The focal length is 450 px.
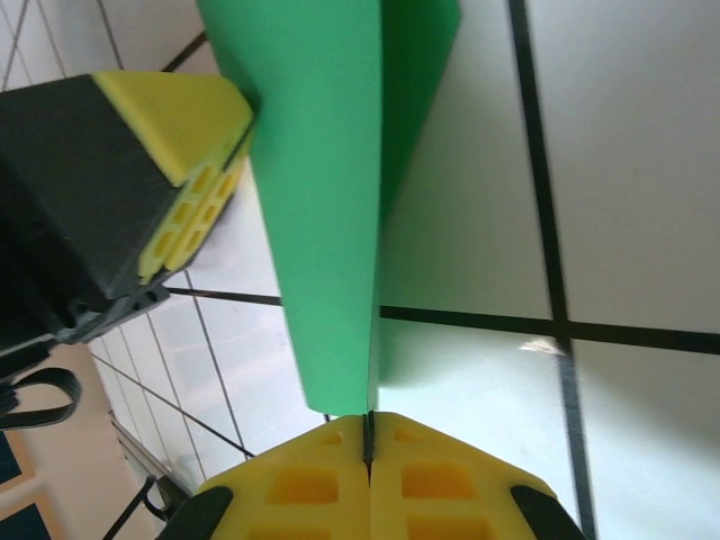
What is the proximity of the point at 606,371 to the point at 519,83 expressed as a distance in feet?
0.198

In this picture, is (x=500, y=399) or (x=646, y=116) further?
(x=500, y=399)

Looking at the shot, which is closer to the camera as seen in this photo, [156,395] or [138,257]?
[138,257]

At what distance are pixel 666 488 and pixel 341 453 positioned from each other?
2.70 inches

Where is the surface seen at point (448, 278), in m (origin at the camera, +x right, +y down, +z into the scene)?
(0.022, 0.001, 0.113)

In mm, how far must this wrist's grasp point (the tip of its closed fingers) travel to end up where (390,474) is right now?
27

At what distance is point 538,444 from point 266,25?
13.6 centimetres

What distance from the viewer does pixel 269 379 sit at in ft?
0.680

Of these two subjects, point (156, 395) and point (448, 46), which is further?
point (156, 395)

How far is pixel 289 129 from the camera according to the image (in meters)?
0.134

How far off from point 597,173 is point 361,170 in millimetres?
58

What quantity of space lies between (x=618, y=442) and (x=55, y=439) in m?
0.685

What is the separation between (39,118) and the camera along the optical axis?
11.3cm

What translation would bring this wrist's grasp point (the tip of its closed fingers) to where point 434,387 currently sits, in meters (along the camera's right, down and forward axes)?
(0.020, -0.002, 0.036)

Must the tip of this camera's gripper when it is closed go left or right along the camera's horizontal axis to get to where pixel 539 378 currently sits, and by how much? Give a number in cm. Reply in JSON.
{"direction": "right", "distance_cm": 4.0}

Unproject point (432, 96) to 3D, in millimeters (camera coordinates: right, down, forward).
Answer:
(16, -40, 99)

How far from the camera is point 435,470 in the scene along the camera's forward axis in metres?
0.071

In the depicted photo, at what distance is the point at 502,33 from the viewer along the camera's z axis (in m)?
0.084

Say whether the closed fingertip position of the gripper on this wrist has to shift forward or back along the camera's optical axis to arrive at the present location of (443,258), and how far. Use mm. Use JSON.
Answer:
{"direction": "forward", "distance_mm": 19}

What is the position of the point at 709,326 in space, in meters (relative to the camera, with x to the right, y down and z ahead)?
(0.060, 0.009, 0.075)

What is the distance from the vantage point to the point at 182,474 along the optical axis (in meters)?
0.410

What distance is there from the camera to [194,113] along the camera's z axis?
0.126m

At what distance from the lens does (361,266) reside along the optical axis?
130 millimetres

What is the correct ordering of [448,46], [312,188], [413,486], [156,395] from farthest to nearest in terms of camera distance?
[156,395], [312,188], [448,46], [413,486]

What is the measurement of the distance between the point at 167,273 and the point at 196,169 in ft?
0.166

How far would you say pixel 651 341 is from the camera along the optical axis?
3.25 inches

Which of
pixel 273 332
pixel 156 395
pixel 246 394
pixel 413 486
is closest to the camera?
pixel 413 486
